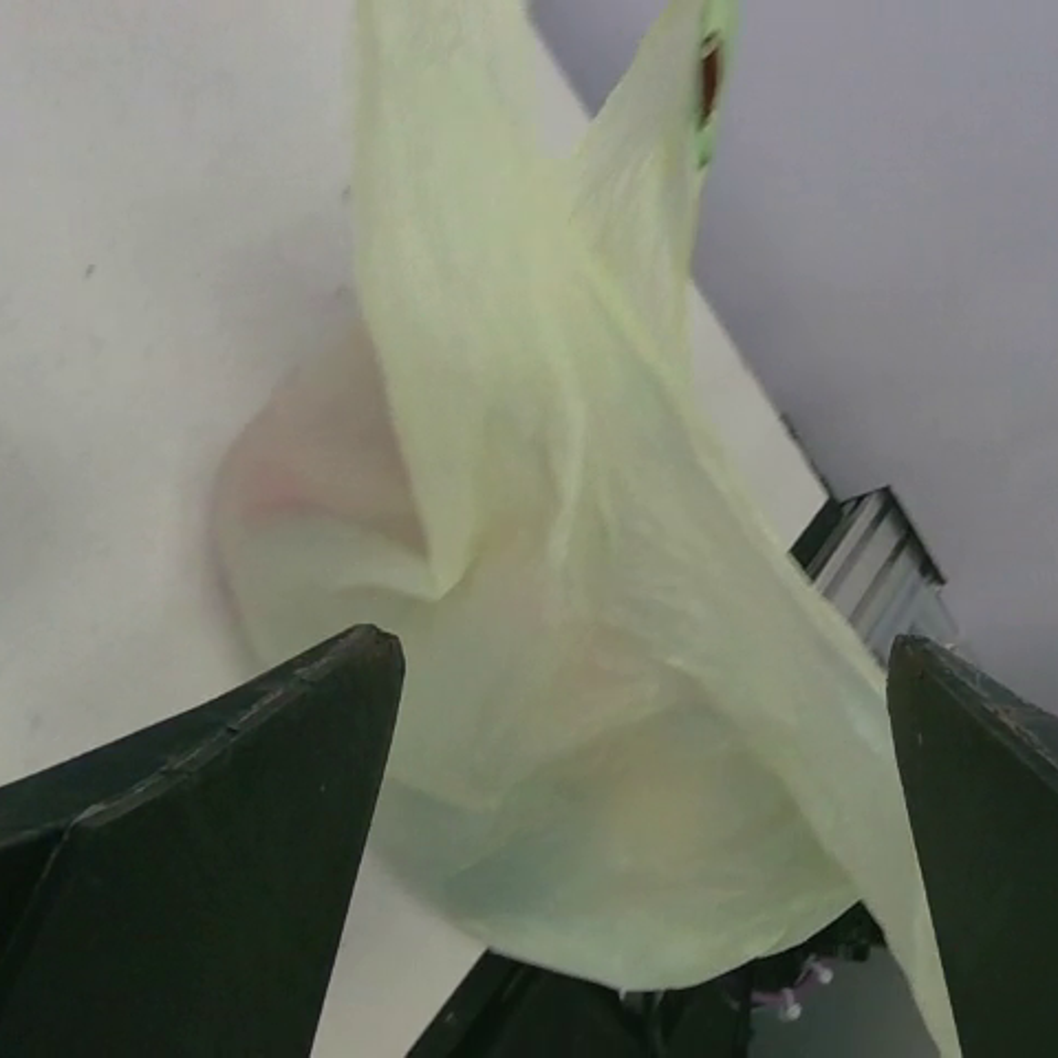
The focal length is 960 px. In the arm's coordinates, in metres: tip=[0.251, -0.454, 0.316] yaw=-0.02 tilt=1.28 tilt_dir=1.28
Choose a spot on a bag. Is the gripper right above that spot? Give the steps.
Bag: at (486, 501)
Going straight down, the gripper lands at: (138, 744)
Gap right in the image ~ 0.051 m
Gap up in the image ~ 0.071 m
Image right, in the arm's axes = (cos(yaw), sin(yaw)) = (cos(-0.02), sin(-0.02)) = (1.000, -0.020)
Image up, in the arm's axes = (-sin(yaw), cos(yaw)) = (0.020, 1.000)
Move = gap right * image right + gap up * image up = 0.051 * (1.000, -0.020) + 0.071 * (0.020, 1.000) = (0.052, 0.070) m
New position = tip + move = (0.251, -0.454) + (0.052, 0.070) = (0.303, -0.384) m
Length of the move = sqrt(0.052**2 + 0.070**2) = 0.087 m
Lined up (within 0.02 m)? 0.087 >= 0.02, so no
